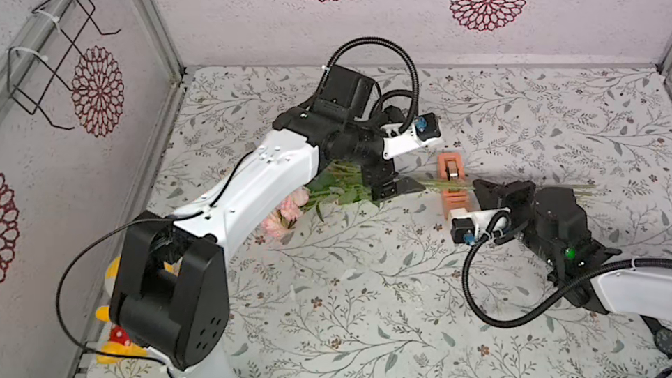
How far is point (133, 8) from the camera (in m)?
1.098
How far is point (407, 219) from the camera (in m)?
0.985
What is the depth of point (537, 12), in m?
1.175
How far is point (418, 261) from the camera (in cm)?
93.3
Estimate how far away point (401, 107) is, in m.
1.160
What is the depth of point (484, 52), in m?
1.261
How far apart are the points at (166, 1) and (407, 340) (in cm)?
85.8
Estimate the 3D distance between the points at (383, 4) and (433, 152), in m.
0.348
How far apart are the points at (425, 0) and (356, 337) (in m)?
0.697
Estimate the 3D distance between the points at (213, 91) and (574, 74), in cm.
84.7
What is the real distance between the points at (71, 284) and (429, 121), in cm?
44.7
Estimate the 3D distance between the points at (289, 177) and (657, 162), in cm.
82.1
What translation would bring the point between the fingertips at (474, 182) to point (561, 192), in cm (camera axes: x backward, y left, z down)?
17.9, -9.3, -0.8
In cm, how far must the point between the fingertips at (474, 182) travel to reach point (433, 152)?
21.0
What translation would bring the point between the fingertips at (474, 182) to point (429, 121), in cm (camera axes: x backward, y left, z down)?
16.4, 8.6, -10.6
